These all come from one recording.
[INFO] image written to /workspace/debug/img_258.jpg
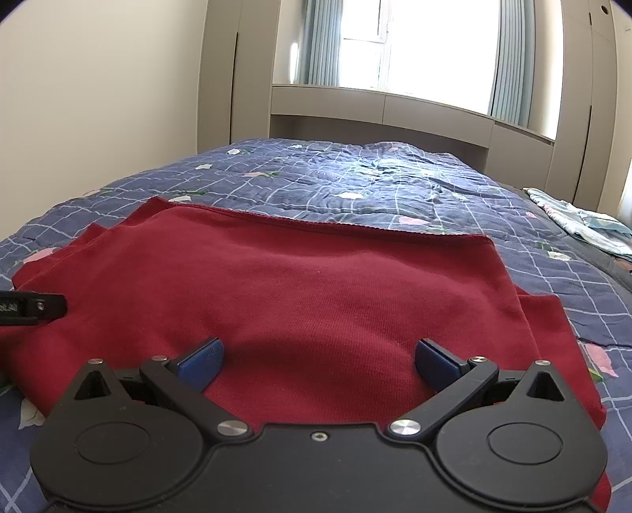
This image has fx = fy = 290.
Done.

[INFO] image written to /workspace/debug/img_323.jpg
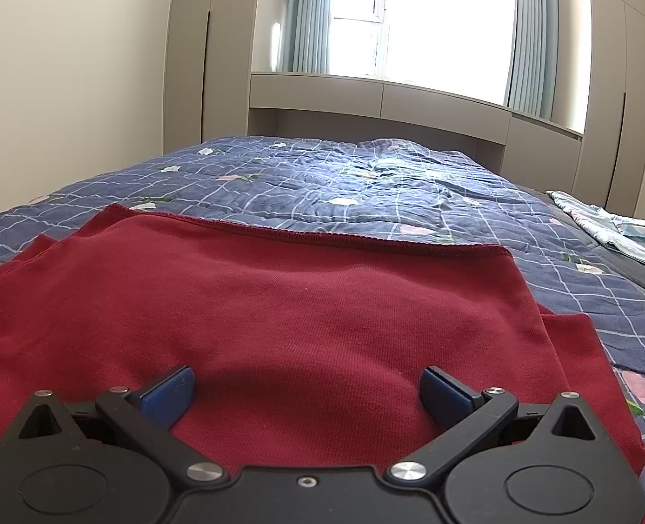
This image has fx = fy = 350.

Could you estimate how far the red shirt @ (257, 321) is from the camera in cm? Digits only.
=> 17.7
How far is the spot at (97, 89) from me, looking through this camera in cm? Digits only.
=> 120.0
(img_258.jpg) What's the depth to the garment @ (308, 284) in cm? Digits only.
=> 19.0
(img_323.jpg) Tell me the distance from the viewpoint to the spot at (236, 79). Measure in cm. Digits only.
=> 162.4
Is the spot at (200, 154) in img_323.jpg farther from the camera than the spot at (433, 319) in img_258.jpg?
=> yes
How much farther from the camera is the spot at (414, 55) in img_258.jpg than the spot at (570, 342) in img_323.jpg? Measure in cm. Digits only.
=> 151.0
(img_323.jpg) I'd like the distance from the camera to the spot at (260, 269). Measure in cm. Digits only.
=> 23.3
